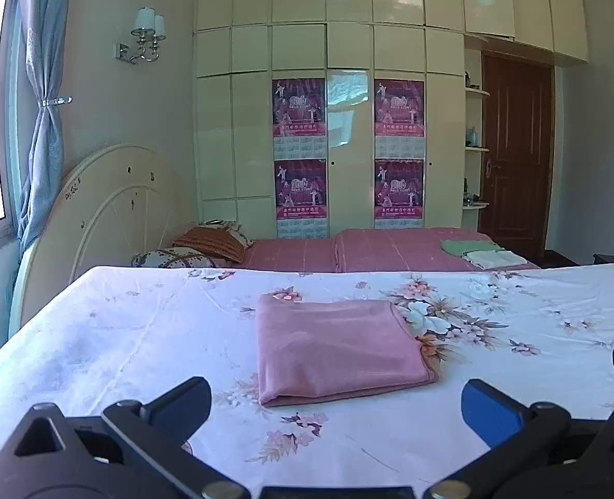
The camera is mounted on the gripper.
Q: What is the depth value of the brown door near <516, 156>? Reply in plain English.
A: Estimated at 10 ft.
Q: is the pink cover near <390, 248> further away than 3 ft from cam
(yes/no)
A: yes
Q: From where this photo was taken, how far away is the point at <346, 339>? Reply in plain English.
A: 2 ft.
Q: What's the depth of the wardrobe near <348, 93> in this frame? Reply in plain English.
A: The wardrobe near <348, 93> sits about 9 ft away.
